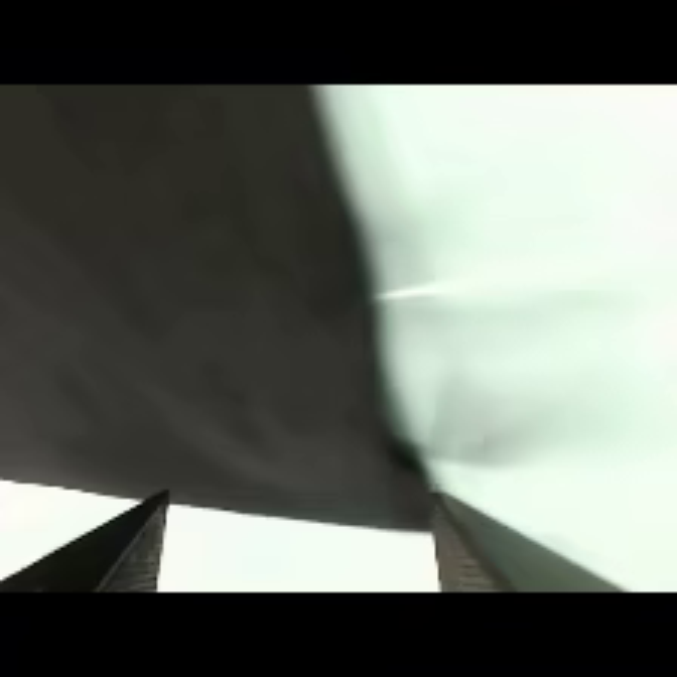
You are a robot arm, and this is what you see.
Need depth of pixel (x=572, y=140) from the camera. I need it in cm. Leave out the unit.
12.3
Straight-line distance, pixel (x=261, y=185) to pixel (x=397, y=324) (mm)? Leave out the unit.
46
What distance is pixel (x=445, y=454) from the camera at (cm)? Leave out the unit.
18.6
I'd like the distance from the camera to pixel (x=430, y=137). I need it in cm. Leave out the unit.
13.4
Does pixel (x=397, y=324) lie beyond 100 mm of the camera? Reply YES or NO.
YES
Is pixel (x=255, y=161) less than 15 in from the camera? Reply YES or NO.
YES
